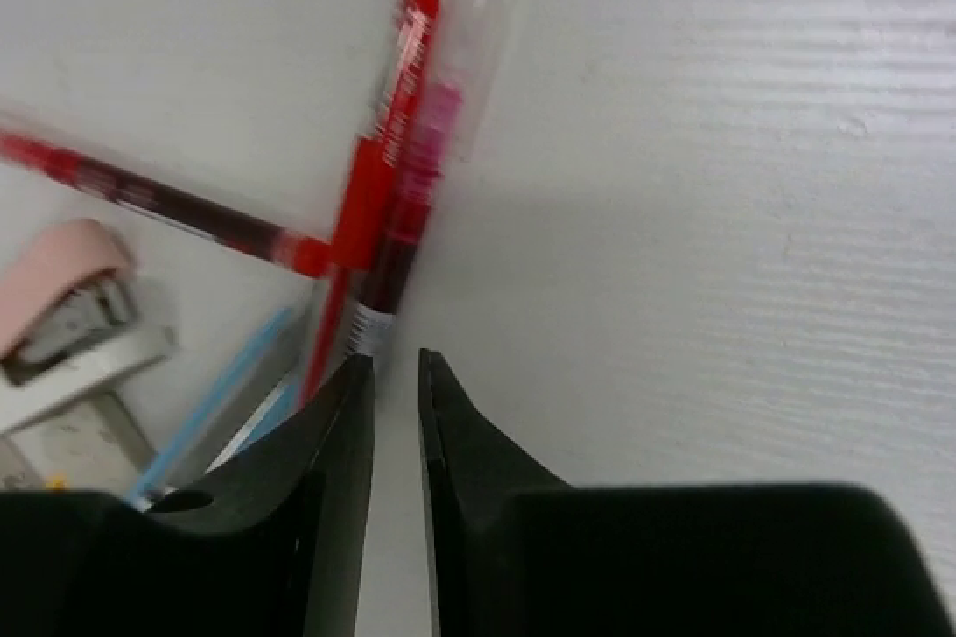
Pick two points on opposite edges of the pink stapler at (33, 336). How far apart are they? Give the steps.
True size ≈ 3.8 cm
Edge pixels: (1, 275), (69, 403)
Size in the image = sqrt((69 - 1)^2 + (403 - 275)^2) = 145 px
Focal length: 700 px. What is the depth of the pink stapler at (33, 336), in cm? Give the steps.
Depth = focal length * true size / size in the image = 700 * 3.8 / 145 = 18.3 cm
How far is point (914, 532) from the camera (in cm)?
13.6
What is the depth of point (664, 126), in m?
0.14
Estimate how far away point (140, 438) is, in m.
0.19
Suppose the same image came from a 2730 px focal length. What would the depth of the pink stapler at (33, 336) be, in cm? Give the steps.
Depth = focal length * true size / size in the image = 2730 * 3.8 / 145 = 71.5 cm
